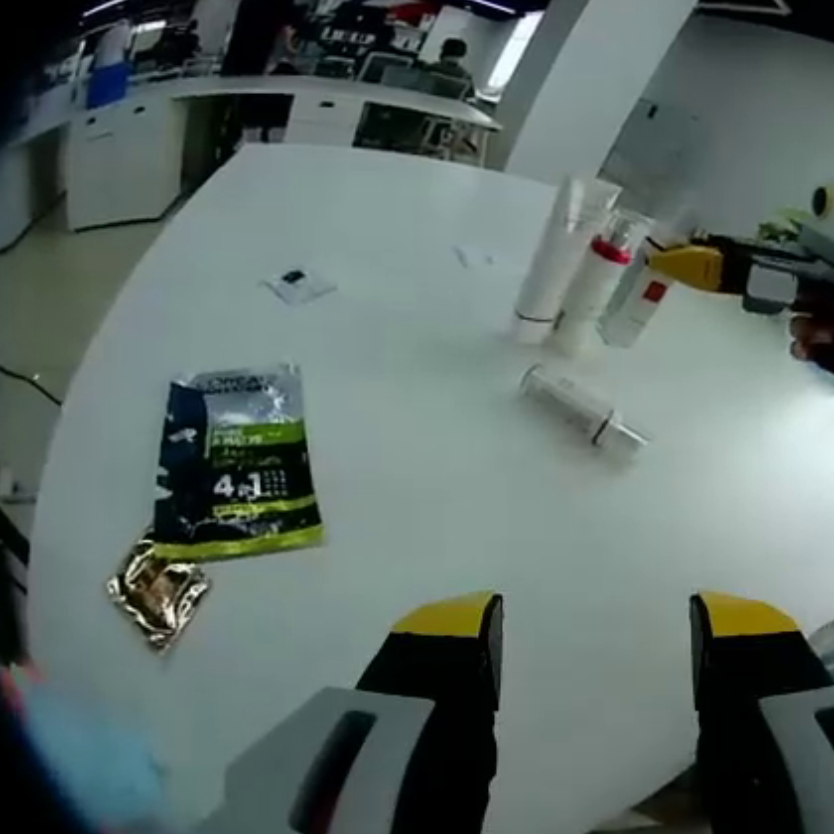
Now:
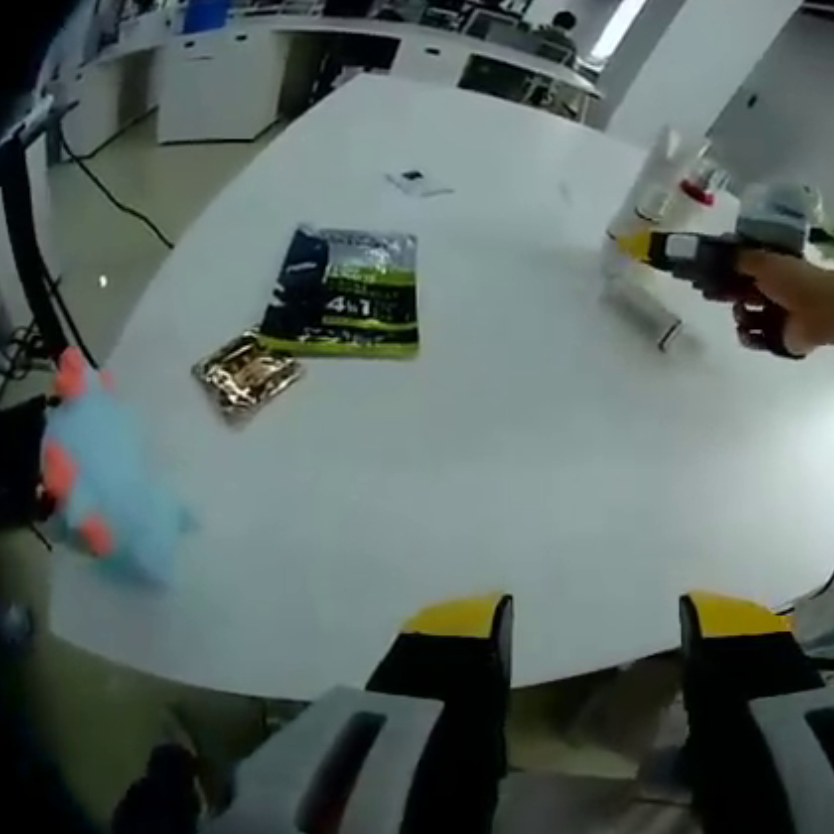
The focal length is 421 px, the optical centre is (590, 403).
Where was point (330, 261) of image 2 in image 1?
[210, 422]
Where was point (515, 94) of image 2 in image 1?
[413, 138]
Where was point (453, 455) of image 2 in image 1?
hidden
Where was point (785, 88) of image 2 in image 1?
[685, 94]
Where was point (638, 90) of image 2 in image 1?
[536, 115]
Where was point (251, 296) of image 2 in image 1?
[138, 486]
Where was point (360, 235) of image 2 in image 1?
[238, 376]
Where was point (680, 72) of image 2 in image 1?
[578, 94]
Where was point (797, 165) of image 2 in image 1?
[704, 171]
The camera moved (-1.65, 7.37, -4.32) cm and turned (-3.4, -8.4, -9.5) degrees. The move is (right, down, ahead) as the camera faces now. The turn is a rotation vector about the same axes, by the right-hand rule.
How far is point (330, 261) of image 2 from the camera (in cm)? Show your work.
Same point in image 1: (210, 422)
Lens distortion: too large to triangulate
Depth ≈ 27.8 cm
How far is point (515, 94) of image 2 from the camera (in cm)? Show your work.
Same point in image 1: (413, 138)
Lens distortion: too large to triangulate
Depth ≈ 263.5 cm
